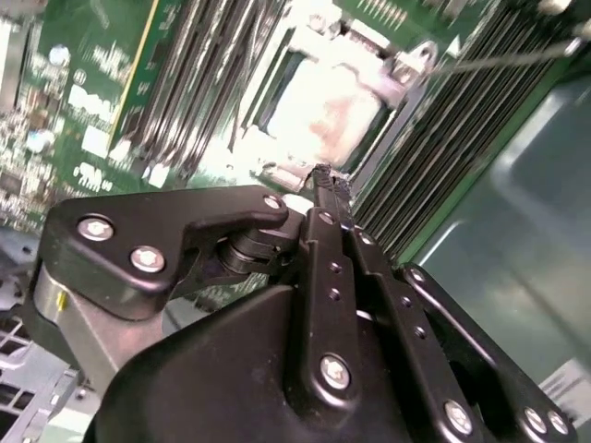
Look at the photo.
In this image, the depth of the surface at (73, 348) is roughly 7 cm.
Of the surface at (359, 367) and the surface at (467, 266), the one in front from the camera's view is the surface at (359, 367).
distance from the surface at (531, 233) to the surface at (360, 173) is roughly 8 cm
The surface at (531, 233) sits 15 cm from the camera.
The segment joining the surface at (546, 89) and the surface at (73, 348) has a length of 21 cm.
The surface at (152, 84) and the surface at (467, 266) are 17 cm apart.
The camera sees the surface at (152, 84) at a depth of 17 cm.
From the lens, the surface at (546, 89) is about 17 cm away.
